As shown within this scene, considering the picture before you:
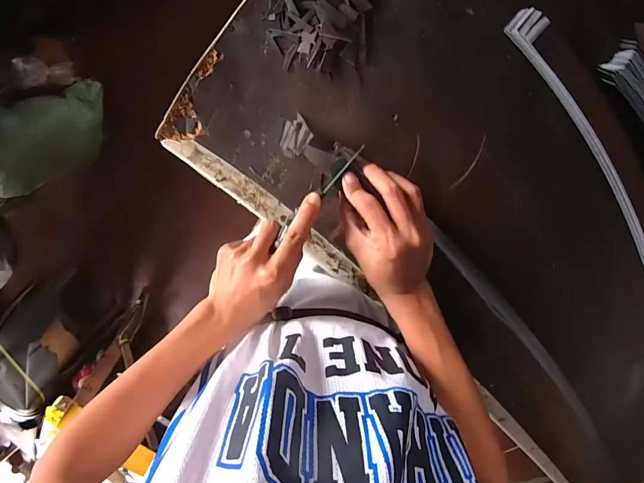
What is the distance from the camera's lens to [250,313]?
1.166 feet

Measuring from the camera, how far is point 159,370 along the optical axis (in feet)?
1.03

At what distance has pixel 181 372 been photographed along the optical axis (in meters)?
0.33

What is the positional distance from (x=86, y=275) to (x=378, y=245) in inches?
73.26

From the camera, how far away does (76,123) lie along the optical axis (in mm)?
995

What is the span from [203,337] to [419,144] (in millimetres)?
295

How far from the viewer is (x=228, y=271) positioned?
14.14 inches

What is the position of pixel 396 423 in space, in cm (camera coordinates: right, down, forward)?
(5.5, 12.0, 22.6)

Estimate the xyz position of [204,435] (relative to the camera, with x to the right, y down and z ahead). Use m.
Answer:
(-0.075, 0.129, 0.213)

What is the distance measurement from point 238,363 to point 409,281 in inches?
7.10

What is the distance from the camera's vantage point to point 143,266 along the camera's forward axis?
5.432ft

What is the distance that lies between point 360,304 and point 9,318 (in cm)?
167.3

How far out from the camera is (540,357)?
442 mm

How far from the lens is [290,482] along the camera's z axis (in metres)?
0.18

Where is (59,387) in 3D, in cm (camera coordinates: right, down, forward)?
(-108.6, 60.2, 117.6)

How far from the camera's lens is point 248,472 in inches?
6.68

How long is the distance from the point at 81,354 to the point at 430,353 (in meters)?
1.59
